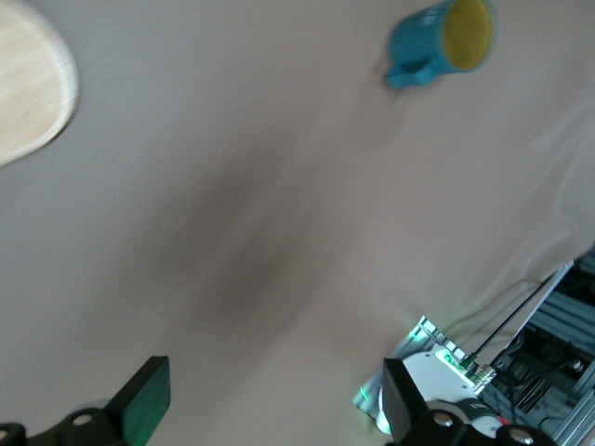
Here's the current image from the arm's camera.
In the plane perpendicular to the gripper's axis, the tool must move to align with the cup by 8 inches to the right and 10 inches up.
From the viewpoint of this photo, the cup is 17 inches away.
